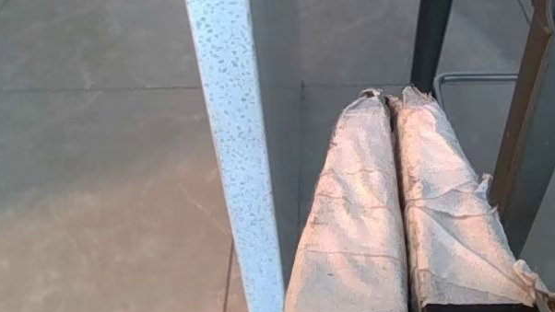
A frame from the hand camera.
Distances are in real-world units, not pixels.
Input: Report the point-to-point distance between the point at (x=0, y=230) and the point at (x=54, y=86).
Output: 0.34 meters
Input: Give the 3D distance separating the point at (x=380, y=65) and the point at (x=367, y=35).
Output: 0.11 meters
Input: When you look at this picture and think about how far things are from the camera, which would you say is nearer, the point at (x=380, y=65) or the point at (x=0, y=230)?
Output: the point at (x=0, y=230)
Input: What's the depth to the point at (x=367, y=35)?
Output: 1.25 meters
